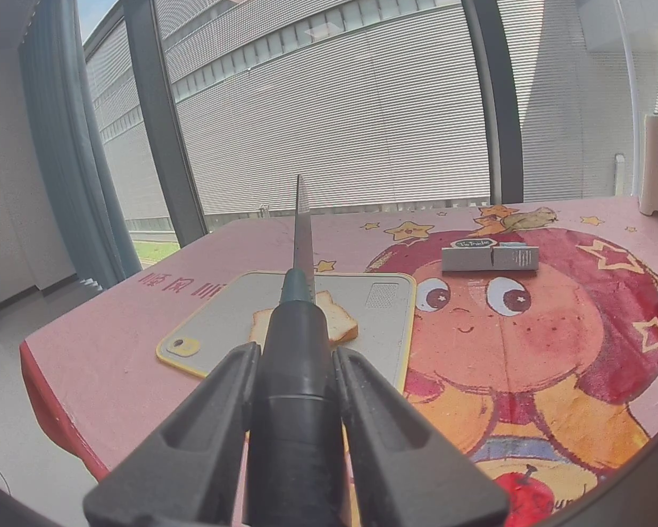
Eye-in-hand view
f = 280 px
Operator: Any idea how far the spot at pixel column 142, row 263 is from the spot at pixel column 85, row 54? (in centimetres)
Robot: 164.7 cm.
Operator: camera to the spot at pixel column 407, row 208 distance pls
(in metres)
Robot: 1.020 m.
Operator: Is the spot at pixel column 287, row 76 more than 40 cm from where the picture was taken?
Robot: Yes.
